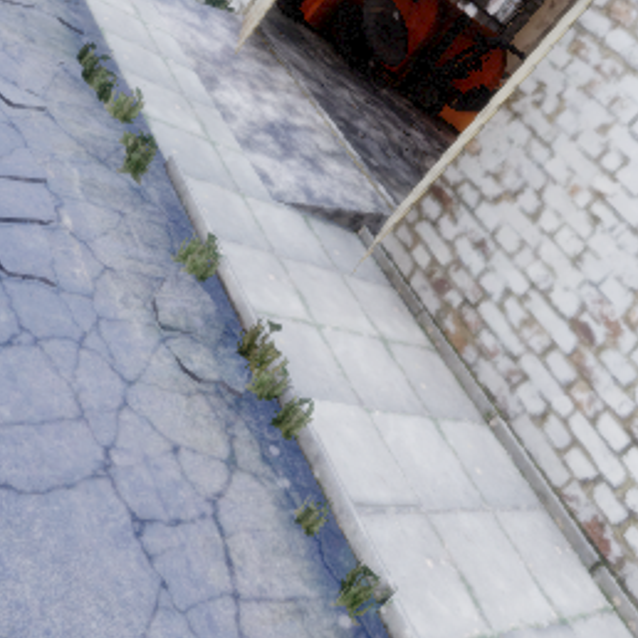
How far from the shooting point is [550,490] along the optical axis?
26.4 ft

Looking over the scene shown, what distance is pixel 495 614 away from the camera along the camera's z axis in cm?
625

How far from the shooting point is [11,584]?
12.7 feet

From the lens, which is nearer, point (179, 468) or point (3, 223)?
point (179, 468)

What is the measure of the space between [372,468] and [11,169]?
368 cm

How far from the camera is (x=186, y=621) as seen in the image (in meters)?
4.39

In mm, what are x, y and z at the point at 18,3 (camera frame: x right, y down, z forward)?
(-3417, -3602, 8501)

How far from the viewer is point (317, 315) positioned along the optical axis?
783cm

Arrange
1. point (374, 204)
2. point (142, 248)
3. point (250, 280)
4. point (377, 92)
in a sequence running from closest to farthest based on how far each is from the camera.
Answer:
point (142, 248) → point (250, 280) → point (374, 204) → point (377, 92)

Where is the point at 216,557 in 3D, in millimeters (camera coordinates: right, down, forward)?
(-591, 1318, 4822)

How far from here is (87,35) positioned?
9191 mm

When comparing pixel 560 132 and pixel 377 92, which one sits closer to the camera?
pixel 560 132

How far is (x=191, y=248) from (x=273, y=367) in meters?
1.27

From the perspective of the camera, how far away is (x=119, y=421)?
506 centimetres

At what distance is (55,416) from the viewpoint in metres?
4.74

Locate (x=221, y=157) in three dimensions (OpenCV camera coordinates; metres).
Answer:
(-1.16, -1.96, 9.15)

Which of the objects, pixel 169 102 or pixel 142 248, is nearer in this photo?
pixel 142 248

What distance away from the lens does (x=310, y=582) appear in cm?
519

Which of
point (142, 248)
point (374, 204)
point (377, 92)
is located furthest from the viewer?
point (377, 92)

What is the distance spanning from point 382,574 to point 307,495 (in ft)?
2.34

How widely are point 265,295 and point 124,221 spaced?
4.90 feet

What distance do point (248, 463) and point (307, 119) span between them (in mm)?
7009

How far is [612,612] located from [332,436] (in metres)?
3.13
